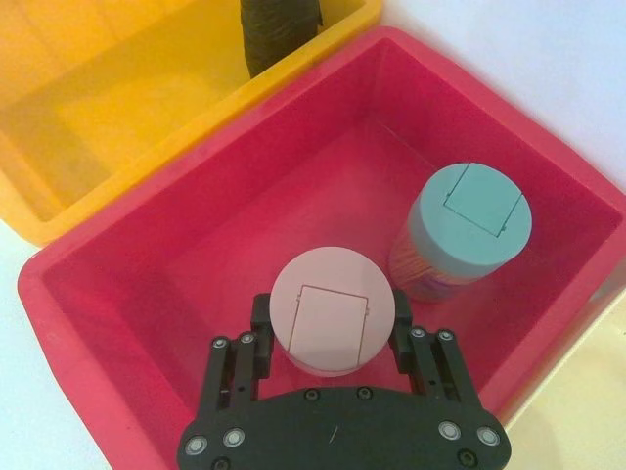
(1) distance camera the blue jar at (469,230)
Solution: About 162 mm.
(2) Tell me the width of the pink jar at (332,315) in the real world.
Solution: About 49 mm.
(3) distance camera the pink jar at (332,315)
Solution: About 149 mm.
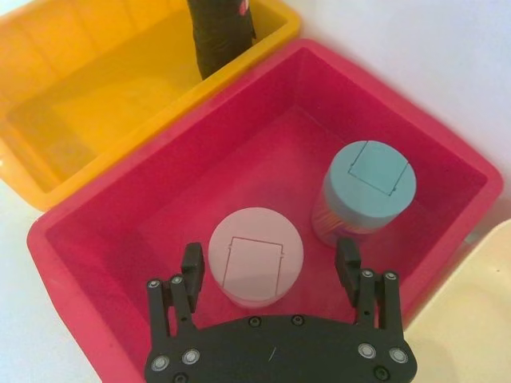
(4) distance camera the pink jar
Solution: About 159 mm.
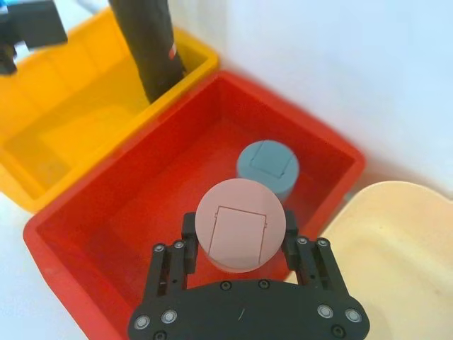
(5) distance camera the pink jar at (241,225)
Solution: About 148 mm.
